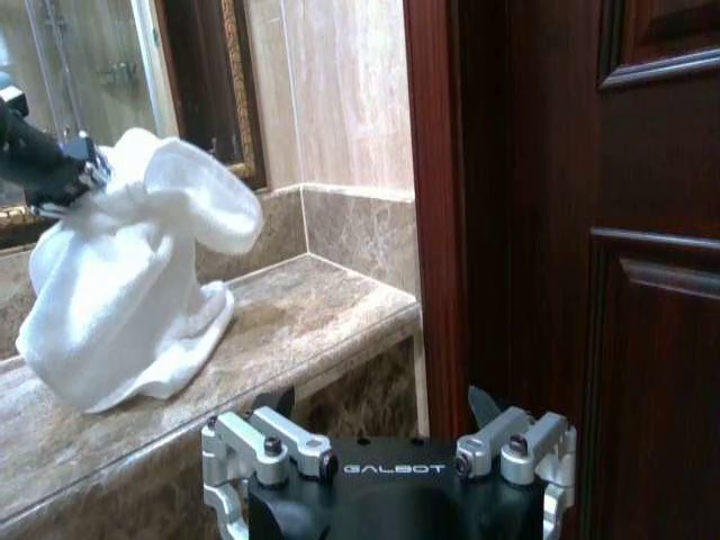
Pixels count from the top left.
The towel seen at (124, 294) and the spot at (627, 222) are 58.3 cm apart.
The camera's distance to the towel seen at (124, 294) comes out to 41.6 cm.
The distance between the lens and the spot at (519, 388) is 57.8 cm.
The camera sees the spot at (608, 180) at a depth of 42.5 cm.
